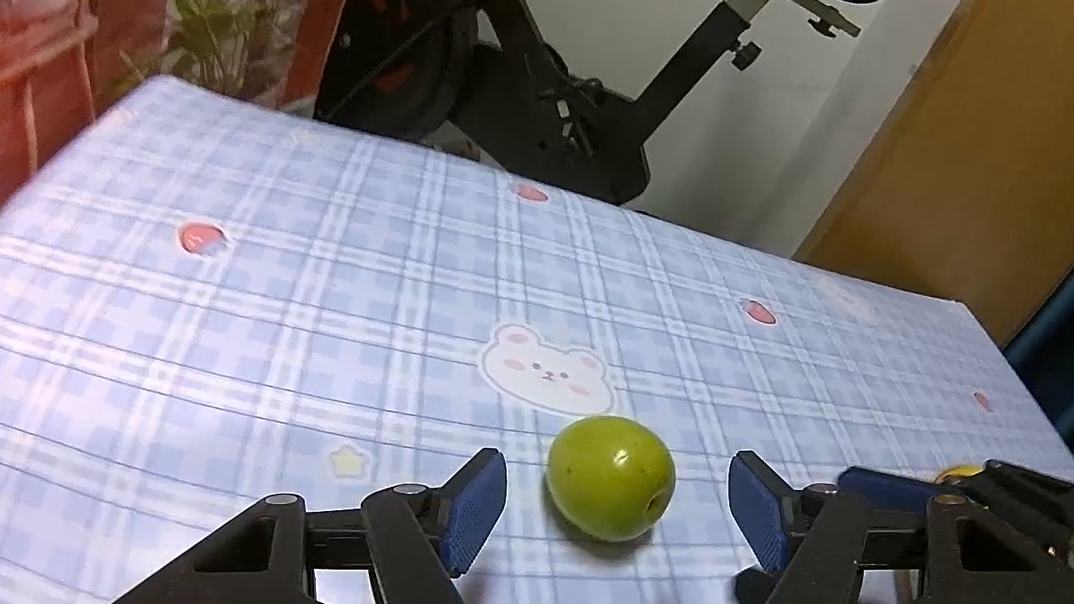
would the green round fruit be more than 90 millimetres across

No.

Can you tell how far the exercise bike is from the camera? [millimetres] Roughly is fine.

About 780 millimetres.

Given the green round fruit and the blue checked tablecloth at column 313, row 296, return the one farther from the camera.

The blue checked tablecloth.

